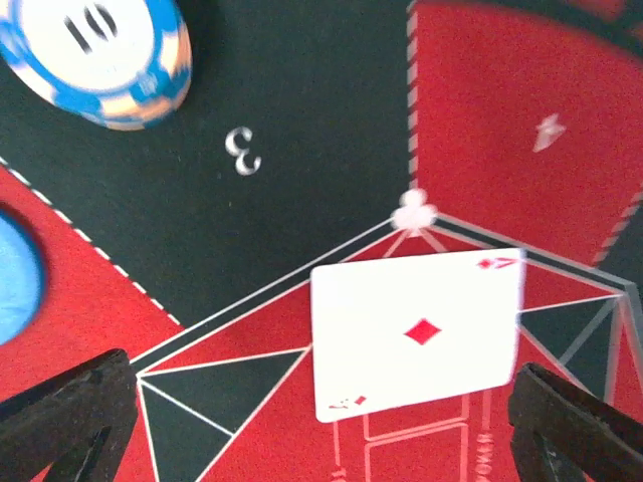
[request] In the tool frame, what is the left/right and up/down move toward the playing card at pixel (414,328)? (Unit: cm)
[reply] 3.4 to the right, then 2.8 down
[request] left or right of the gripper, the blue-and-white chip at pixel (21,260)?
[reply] left
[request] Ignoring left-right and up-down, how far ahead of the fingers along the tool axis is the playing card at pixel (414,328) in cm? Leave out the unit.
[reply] 4.9
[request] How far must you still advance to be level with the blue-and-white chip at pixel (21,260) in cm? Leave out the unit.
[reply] 2.6
